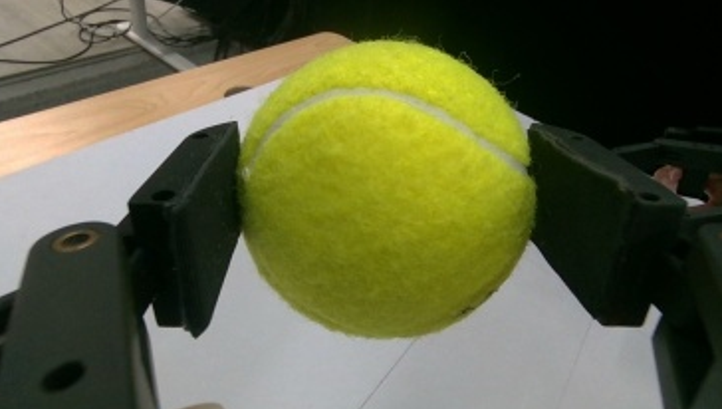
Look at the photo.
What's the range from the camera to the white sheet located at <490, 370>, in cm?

28.2 cm

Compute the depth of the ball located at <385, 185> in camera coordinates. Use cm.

7.6 cm

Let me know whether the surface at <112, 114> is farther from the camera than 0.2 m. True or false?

true

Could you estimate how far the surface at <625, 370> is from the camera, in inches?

12.0 in

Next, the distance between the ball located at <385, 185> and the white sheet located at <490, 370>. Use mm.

246 mm

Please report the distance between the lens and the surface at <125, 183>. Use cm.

32.9 cm

